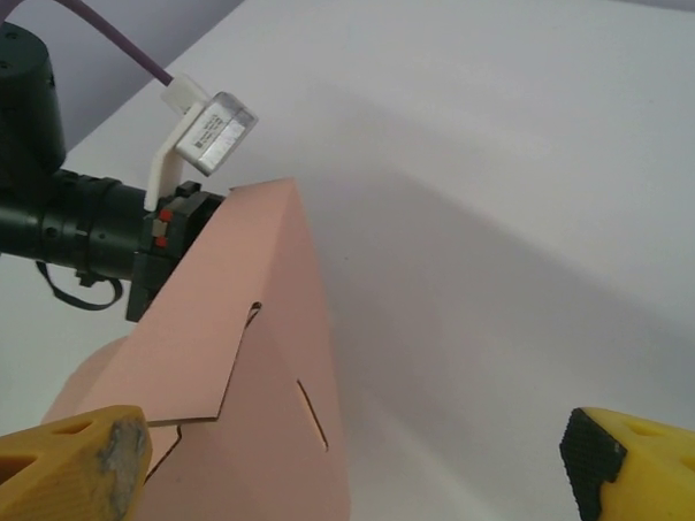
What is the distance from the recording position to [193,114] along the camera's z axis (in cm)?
24.9

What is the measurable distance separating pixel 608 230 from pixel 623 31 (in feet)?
0.706

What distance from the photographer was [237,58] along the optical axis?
2.010 feet

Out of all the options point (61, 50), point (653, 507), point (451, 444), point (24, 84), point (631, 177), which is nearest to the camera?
point (653, 507)

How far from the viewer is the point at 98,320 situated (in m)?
0.438

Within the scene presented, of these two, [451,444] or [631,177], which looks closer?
[451,444]

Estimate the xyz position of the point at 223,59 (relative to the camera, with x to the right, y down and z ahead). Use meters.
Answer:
(-0.172, -0.279, 0.624)

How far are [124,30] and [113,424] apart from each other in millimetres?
711

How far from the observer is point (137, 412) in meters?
0.093

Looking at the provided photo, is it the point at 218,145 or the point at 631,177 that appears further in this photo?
the point at 631,177

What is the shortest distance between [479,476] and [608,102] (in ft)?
1.014

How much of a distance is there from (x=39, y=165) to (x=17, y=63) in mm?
52

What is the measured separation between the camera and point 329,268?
0.376 meters

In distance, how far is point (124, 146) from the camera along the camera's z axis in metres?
0.595

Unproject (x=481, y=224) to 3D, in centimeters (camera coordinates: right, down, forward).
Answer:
(10.4, -2.8, 34.8)

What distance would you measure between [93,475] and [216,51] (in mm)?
674

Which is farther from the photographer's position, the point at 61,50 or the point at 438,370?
the point at 61,50

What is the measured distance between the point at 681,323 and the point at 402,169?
0.782 feet

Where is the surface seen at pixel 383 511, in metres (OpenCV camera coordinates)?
(0.022, 0.152, 0.268)

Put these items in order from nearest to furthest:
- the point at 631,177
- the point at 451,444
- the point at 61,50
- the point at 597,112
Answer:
the point at 451,444 < the point at 631,177 < the point at 597,112 < the point at 61,50

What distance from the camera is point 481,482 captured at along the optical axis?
259 millimetres

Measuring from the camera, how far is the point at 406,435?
11.29 inches

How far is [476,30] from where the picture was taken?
1.540 feet
